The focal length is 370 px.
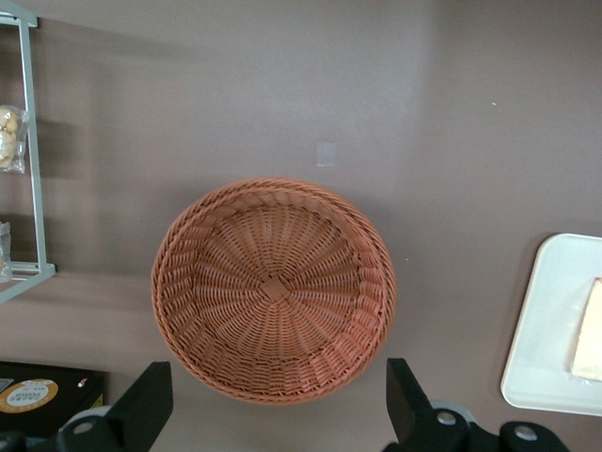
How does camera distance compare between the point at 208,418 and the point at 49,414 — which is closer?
the point at 49,414

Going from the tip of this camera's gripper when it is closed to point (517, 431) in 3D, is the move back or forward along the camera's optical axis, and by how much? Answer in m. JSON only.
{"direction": "back", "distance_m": 0.067}

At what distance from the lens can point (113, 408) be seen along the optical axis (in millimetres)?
112

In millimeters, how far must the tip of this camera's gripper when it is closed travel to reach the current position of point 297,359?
363

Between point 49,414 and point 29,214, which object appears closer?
point 49,414

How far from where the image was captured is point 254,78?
441mm

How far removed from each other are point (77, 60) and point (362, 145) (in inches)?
14.12

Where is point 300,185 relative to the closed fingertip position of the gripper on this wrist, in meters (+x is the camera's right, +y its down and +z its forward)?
(0.008, -0.103, 0.247)

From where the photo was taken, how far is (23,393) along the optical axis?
1.503 feet

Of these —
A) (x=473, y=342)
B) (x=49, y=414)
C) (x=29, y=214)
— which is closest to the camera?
(x=49, y=414)

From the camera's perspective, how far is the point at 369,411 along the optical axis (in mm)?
546

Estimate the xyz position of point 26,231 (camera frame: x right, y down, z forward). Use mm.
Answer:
(-365, 0, 477)

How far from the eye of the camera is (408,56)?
43.8cm

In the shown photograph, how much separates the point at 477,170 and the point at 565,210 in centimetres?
13.5

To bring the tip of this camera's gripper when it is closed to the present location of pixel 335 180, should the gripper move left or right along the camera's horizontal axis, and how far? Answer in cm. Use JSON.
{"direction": "right", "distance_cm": 5.2}

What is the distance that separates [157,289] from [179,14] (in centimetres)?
32.5

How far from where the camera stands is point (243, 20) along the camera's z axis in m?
0.427

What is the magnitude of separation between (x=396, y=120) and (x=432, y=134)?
1.94 inches

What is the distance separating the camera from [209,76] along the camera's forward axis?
17.31 inches

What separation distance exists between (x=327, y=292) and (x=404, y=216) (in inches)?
5.64

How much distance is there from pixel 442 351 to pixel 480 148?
28.7 centimetres

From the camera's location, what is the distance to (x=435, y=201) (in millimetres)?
477

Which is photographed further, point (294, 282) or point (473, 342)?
point (473, 342)

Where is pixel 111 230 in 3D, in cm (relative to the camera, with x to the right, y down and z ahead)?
(-25.4, -0.2, 47.9)

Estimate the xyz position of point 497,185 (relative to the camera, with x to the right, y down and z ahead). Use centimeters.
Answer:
(25.2, -5.9, 47.4)

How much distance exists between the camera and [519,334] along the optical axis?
1.692ft

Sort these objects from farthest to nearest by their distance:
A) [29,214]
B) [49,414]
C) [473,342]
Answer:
[473,342]
[29,214]
[49,414]
